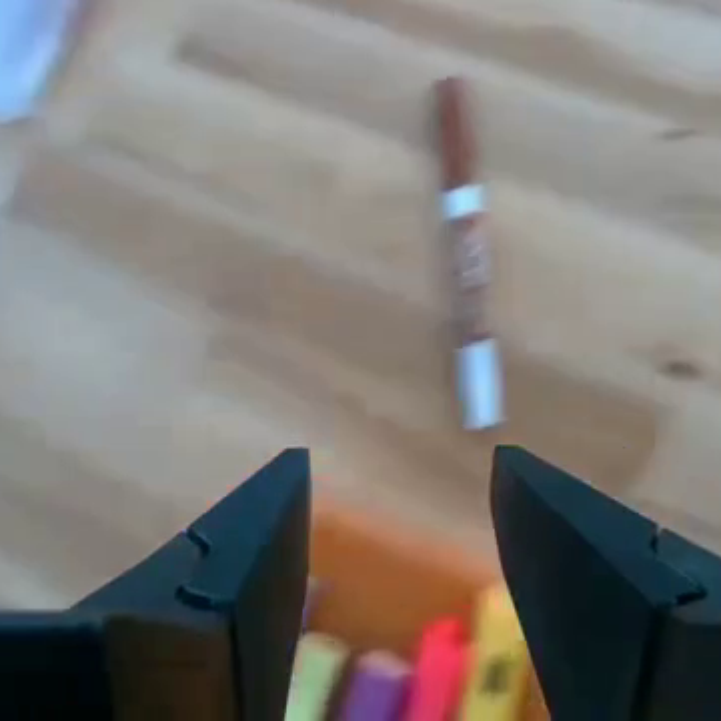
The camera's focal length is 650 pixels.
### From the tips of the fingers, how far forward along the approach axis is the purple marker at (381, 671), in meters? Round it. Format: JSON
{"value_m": 0.08}

